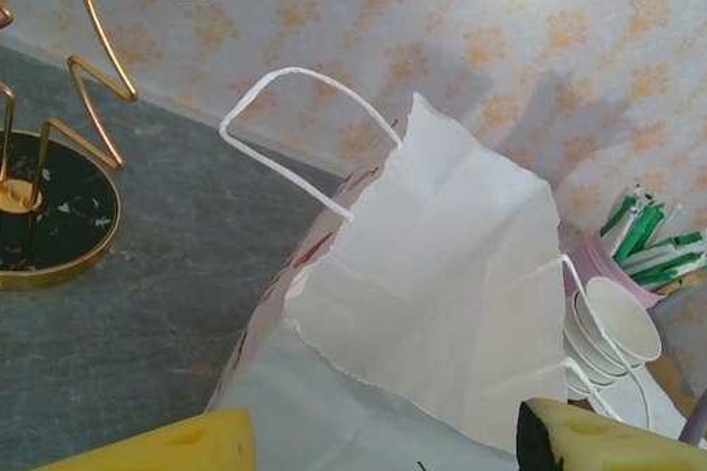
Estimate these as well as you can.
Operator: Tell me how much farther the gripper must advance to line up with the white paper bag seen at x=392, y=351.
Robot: Around 30.8 centimeters
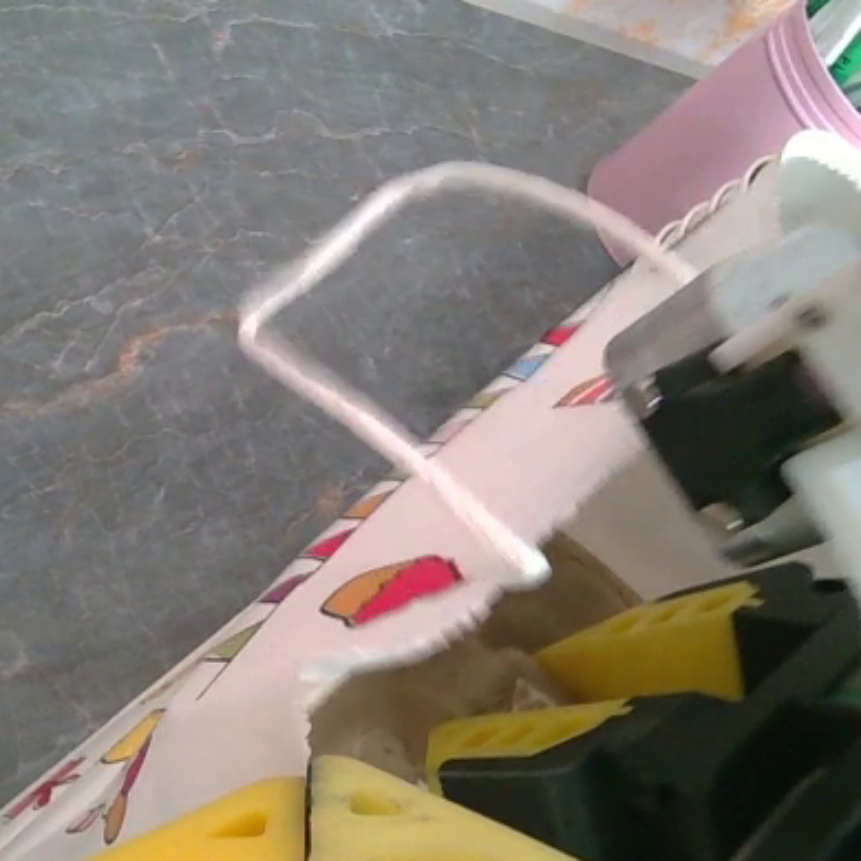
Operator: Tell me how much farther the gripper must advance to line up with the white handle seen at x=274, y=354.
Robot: Around 33.8 centimeters
